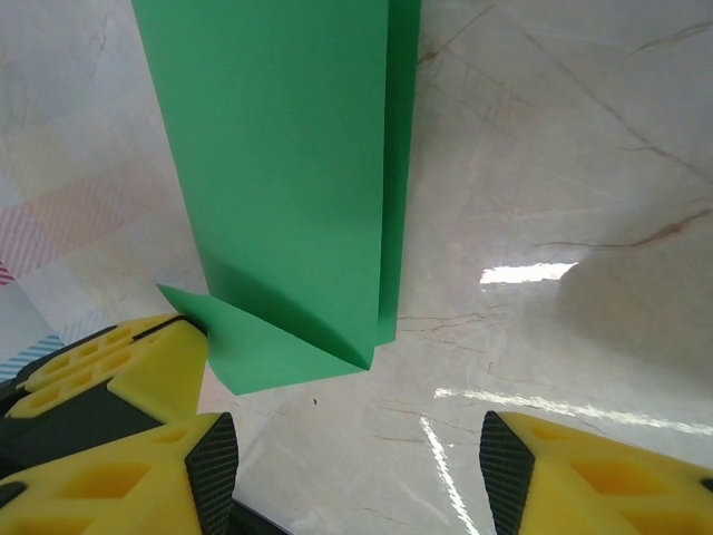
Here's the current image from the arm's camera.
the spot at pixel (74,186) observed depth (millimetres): 242
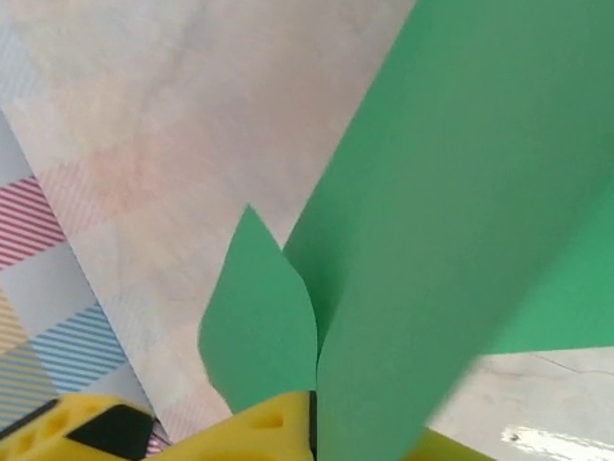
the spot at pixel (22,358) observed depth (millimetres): 610
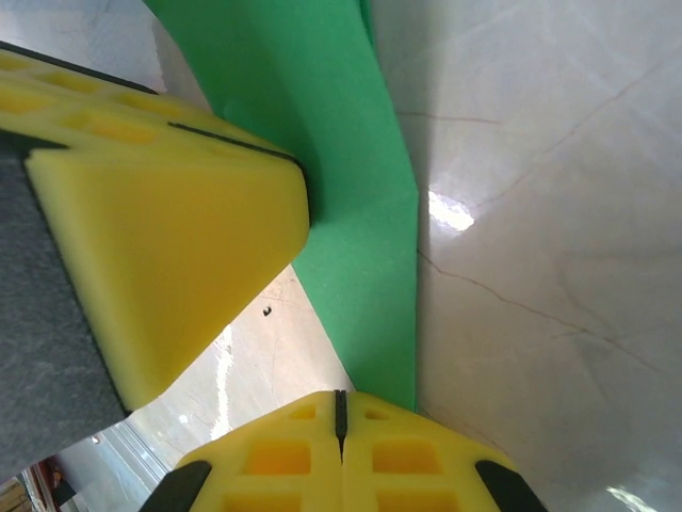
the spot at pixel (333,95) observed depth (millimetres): 62
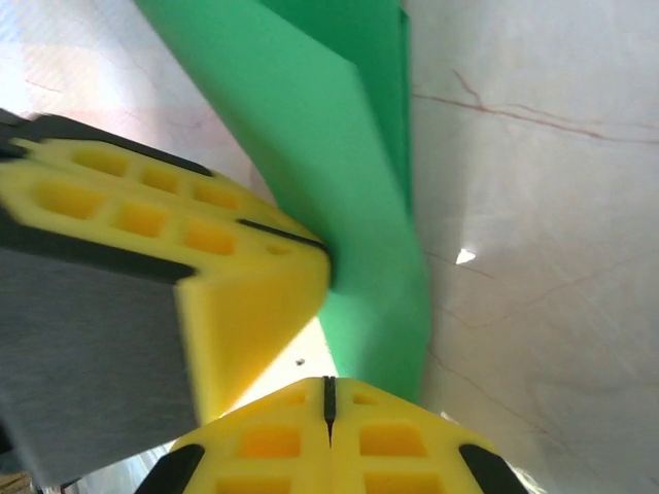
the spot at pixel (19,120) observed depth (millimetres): 85
